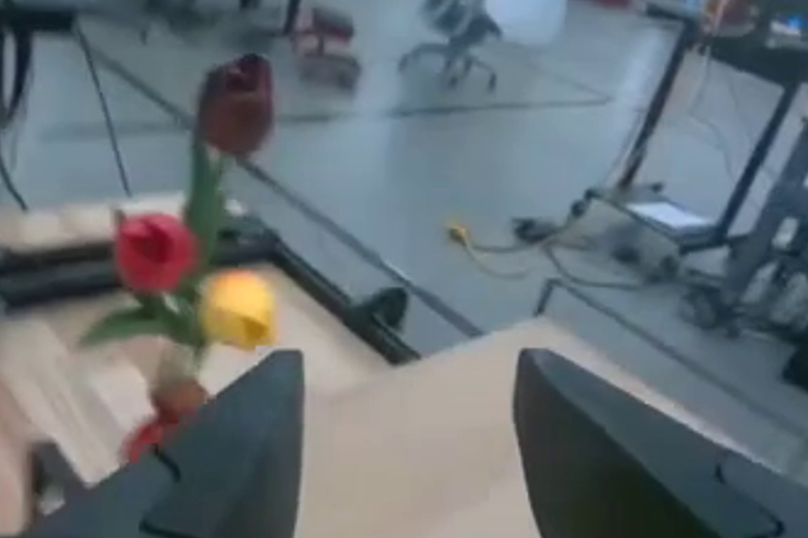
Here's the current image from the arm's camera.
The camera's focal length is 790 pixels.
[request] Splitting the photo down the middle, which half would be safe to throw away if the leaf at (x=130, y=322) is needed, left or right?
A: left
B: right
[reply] B
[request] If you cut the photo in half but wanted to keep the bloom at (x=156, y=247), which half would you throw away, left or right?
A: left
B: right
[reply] B
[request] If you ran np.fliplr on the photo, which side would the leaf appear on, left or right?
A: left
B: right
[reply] B
